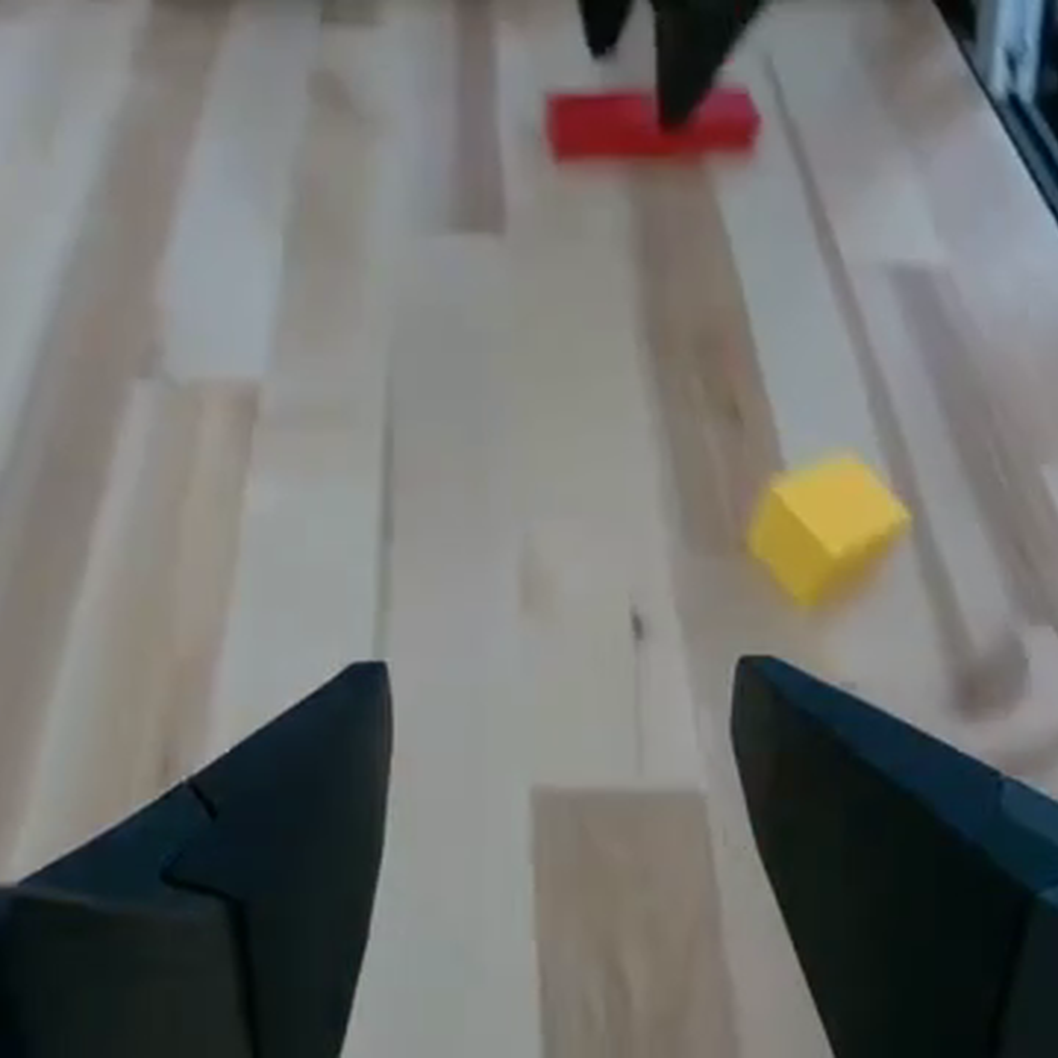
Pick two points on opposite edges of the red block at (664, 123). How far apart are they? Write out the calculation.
Actual size ≈ 9.2 cm
Opposite edges: (547, 127), (759, 121)
Size in the image = √((759 - 547)² + (127 - 121)²) = 212 px
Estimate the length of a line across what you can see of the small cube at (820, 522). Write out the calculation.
Actual size ≈ 4.0 cm
Opposite edges: (772, 571), (871, 471)
Size in the image = √((871 - 772)² + (571 - 471)²) = 141 px
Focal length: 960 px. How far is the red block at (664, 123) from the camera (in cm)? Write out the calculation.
Depth = focal length · actual size / size in the image = 960 · 9.2 / 212 = 41.7 cm
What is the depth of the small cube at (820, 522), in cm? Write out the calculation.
Depth = focal length · actual size / size in the image = 960 · 4.0 / 141 = 27.2 cm
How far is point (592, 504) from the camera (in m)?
0.306
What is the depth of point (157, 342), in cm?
34.1
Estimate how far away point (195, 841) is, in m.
0.065
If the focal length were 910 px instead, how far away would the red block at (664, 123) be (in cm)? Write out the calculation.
Depth = focal length · actual size / size in the image = 910 · 9.2 / 212 = 39.5 cm
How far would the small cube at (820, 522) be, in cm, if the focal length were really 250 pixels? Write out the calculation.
Depth = focal length · actual size / size in the image = 250 · 4.0 / 141 = 7.1 cm
